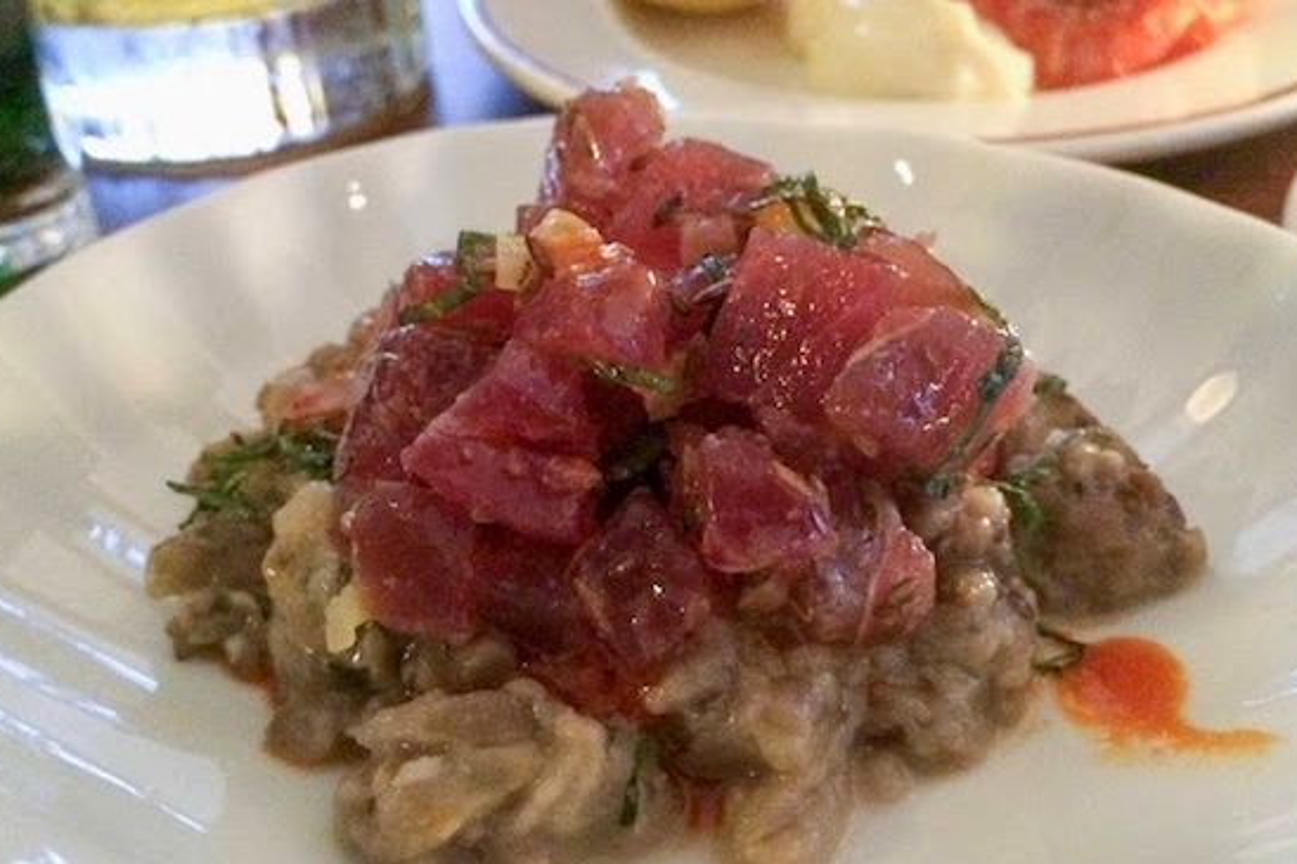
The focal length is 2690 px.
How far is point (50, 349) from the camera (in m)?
0.34
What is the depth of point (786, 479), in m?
0.27
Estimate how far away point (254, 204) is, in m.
0.37
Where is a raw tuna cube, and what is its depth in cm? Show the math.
Pixel: (924, 389)
Edge pixels: (834, 429), (1016, 349)
Size in the image = sqrt((1016 - 834)^2 + (429 - 349)^2) = 199 px
Actual size ≈ 2.0 cm
Depth = focal length * actual size / size in the image = 2690 * 2.0 / 199 = 27.0 cm
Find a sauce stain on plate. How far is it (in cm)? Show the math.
Pixel: (1141, 701)
Edge pixels: (1066, 668), (1257, 751)
Size in the image = sqrt((1257 - 1066)^2 + (751 - 668)^2) = 208 px
Actual size ≈ 2.2 cm
Depth = focal length * actual size / size in the image = 2690 * 2.2 / 208 = 28.5 cm
